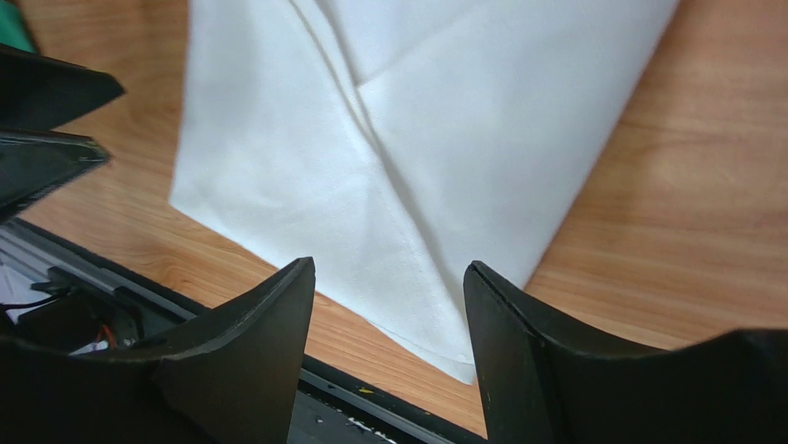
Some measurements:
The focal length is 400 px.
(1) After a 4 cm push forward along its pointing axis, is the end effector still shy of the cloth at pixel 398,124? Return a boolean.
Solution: True
